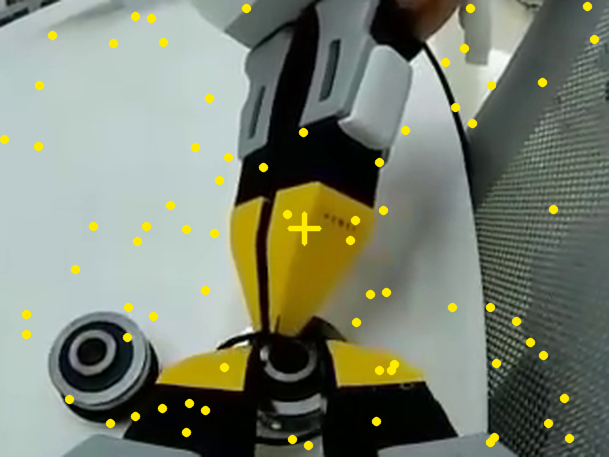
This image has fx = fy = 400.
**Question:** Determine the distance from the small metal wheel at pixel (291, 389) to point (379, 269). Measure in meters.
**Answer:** 0.077

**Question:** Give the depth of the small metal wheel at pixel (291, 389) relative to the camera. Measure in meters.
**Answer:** 0.126

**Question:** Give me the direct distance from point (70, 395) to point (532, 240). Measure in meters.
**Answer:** 0.223

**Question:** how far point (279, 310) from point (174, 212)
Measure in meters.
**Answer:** 0.120

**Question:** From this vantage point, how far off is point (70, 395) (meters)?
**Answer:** 0.118

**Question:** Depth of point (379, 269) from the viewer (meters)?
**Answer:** 0.183

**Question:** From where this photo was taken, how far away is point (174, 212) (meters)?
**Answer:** 0.216

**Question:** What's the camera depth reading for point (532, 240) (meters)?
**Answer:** 0.190

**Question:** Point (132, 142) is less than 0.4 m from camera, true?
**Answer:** yes

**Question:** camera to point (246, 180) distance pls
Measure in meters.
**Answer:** 0.154

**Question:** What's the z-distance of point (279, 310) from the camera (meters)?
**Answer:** 0.120

